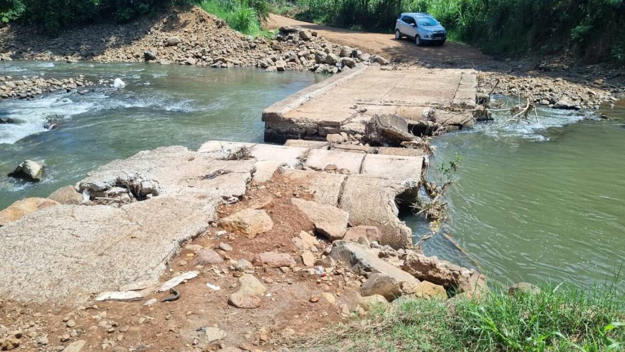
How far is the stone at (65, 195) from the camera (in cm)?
578.5
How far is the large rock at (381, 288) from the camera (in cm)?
392.6
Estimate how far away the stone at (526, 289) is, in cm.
360.4
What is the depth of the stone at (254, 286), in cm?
388.3
